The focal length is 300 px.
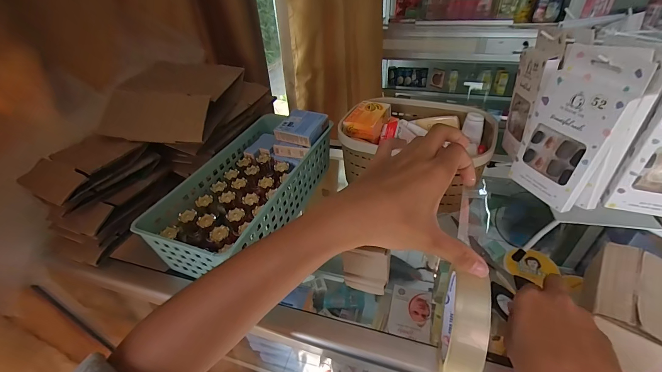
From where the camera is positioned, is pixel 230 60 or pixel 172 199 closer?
pixel 172 199

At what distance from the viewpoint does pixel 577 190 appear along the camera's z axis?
0.279 meters

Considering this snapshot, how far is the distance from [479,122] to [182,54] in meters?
0.596

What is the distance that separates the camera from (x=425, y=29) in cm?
154.0

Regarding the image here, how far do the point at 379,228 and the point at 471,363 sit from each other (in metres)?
0.122

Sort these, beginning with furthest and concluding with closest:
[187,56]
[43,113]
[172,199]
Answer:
[187,56] > [43,113] > [172,199]

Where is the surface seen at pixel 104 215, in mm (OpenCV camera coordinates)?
(-298, 38, 388)

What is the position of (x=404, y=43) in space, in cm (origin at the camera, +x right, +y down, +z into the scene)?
(40.5, -78.8, 162.5)

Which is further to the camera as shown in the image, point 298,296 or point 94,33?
point 94,33

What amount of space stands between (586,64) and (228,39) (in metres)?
0.647

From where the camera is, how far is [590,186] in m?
0.277

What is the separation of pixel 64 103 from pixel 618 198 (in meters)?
0.783

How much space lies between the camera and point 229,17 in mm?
633

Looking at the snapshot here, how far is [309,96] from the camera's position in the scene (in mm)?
1095

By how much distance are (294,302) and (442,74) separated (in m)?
1.546

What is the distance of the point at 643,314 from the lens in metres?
0.240

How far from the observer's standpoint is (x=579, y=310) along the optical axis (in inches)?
8.87

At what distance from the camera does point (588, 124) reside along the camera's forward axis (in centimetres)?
25.2

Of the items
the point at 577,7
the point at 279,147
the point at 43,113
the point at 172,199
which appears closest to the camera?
the point at 172,199

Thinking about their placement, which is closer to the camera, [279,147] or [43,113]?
[279,147]

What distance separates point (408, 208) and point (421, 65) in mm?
1653

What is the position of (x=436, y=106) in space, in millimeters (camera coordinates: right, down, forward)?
(172, -130, 481)

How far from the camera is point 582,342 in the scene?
0.206 metres
